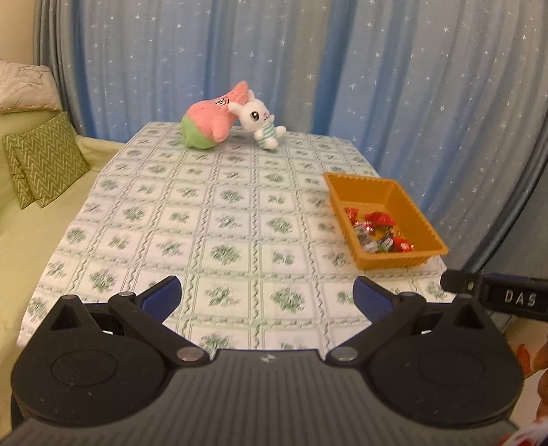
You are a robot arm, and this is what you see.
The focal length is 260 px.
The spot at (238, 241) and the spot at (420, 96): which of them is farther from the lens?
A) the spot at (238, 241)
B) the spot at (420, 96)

B)

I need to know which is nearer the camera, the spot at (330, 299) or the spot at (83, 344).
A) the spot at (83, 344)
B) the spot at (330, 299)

A)

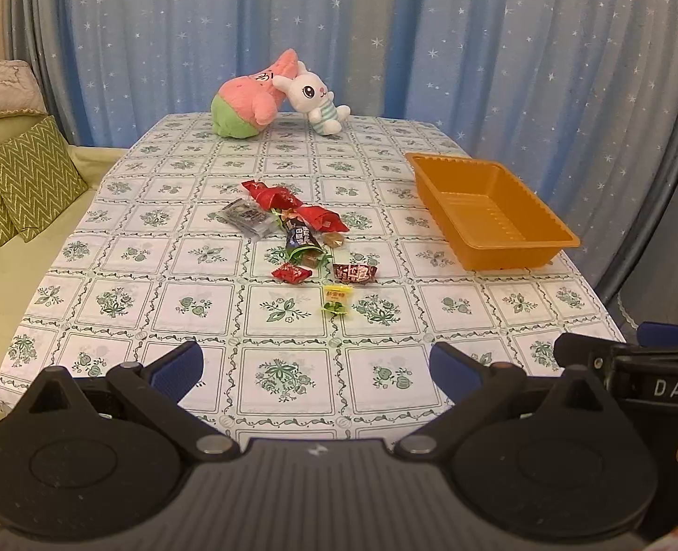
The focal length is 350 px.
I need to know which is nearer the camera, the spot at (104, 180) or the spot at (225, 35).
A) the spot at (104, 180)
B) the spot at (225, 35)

A)

